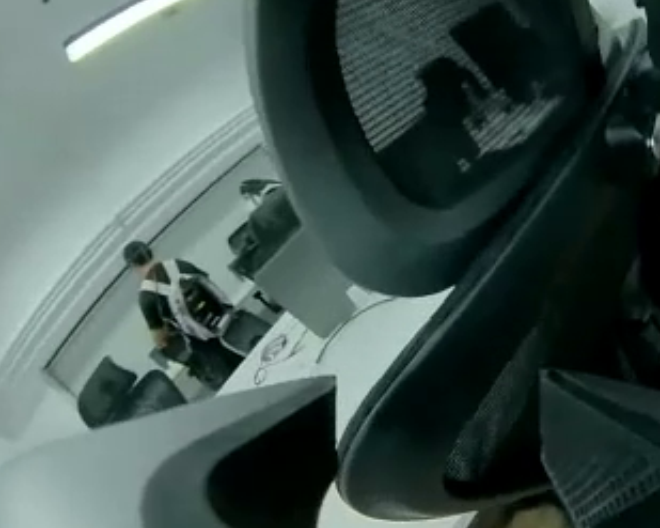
How big is the depth gap between the spot at x=210, y=236 and the spot at x=278, y=272 (feet)?
Answer:
9.5
Now find how far the spot at x=208, y=26 is from the spot at x=189, y=54. (Unit: feet)
Answer:
1.3
Estimate the distance that separates the spot at x=163, y=238 and the spot at x=182, y=41. (Unit: feet)
Answer:
6.8
How far into the scene is the spot at x=182, y=41, counting from the camera (feet)?
Answer:
10.1
Compute the norm of the vector from the spot at x=210, y=236 to the spot at x=221, y=144. (Unit: feet)
Answer:
3.3
Report the depth value at the spot at x=163, y=238. (Unit: feet)
Answer:
11.8
What is the depth value of the spot at x=221, y=144 (feet)?
Answer:
11.4
How far into the scene is the spot at x=189, y=54, counting from the camera (feet)?
Answer:
10.3
